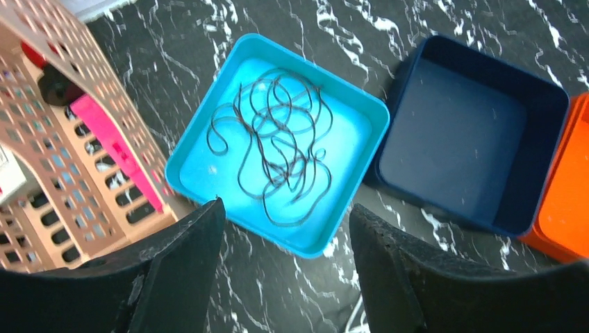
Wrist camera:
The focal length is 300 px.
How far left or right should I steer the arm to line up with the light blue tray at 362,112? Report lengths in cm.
9.2 centimeters to the right
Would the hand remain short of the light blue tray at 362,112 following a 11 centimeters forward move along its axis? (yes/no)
Yes
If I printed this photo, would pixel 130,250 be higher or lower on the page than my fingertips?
Lower
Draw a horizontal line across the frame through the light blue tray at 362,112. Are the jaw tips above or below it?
Below
